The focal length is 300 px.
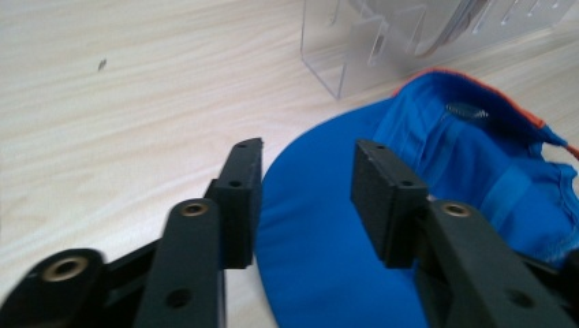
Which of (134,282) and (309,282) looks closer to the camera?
(134,282)

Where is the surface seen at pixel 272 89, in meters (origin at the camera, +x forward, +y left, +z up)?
(0.255, 0.015, 0.064)

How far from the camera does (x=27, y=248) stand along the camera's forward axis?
0.169m

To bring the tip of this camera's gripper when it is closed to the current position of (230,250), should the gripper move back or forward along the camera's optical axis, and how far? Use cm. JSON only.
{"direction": "back", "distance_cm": 2.9}

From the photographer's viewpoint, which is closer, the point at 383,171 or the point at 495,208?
the point at 383,171

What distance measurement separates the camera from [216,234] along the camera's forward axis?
65 millimetres

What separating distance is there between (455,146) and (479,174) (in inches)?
0.93

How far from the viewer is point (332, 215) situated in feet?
0.558

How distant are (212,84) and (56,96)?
125mm

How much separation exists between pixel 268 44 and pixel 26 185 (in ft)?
0.738

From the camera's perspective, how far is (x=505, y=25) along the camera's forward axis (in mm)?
287

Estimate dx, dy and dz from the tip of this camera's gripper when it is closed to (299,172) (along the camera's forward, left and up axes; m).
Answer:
(0.055, 0.004, -0.003)

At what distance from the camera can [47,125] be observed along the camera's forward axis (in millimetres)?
223

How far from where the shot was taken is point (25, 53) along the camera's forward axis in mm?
271

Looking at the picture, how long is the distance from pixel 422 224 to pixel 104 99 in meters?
0.258

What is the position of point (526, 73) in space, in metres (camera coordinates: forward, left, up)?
(0.283, -0.228, 0.088)

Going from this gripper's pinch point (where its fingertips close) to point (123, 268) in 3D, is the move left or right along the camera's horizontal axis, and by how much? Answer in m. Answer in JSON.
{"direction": "left", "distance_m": 0.047}

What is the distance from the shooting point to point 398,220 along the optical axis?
0.259 ft

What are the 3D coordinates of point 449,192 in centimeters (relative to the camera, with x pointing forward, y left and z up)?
(18.9, -10.2, -1.8)

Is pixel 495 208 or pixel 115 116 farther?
pixel 115 116

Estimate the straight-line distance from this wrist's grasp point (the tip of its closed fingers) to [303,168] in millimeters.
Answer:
56

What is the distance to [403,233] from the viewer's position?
8.0cm

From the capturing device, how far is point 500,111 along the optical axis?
20.1 cm

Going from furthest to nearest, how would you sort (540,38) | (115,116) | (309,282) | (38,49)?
(540,38) → (38,49) → (115,116) → (309,282)

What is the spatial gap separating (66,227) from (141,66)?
0.155m

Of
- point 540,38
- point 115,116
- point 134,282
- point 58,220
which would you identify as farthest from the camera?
point 540,38

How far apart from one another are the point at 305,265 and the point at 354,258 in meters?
0.028
